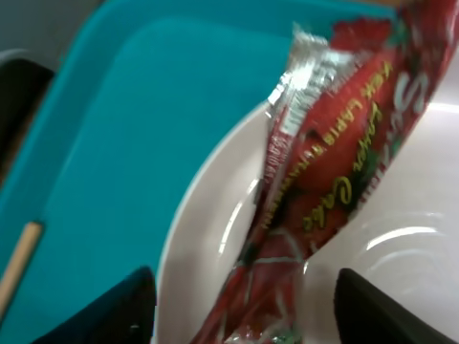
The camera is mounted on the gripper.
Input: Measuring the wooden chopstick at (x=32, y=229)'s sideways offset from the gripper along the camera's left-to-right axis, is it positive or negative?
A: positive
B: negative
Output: B
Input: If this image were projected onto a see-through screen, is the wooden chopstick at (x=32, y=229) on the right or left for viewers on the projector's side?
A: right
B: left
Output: B
